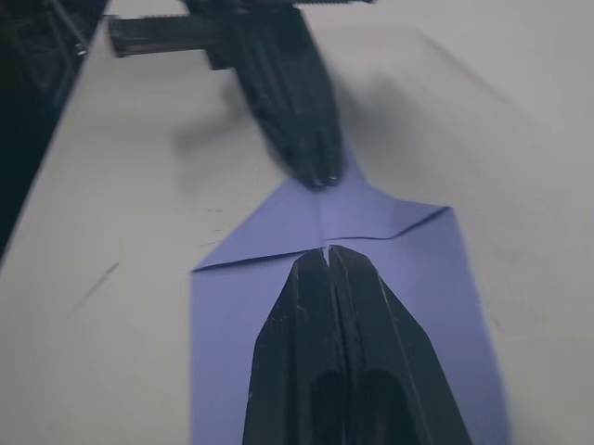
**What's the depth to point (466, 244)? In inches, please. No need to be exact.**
about 5 inches

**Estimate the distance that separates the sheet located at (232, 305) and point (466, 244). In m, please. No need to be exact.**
about 0.09 meters

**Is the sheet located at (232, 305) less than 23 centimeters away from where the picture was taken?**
yes

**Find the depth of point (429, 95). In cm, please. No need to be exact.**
about 20 centimeters

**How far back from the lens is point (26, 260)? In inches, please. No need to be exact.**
about 5 inches

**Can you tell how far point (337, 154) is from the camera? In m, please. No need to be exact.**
about 0.15 meters

